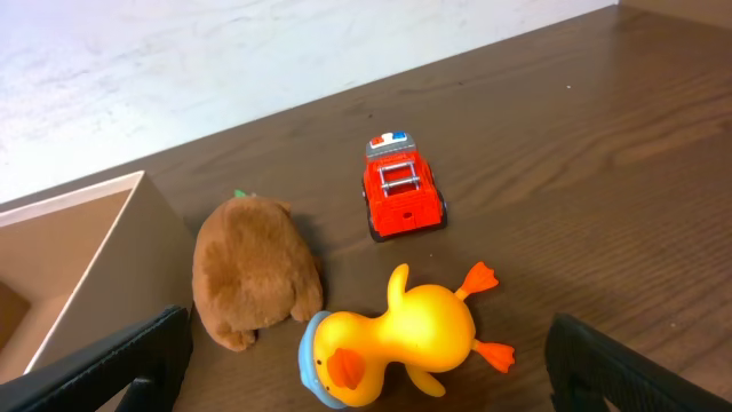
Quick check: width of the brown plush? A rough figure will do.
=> about 80 millimetres
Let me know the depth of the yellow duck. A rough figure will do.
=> about 202 millimetres
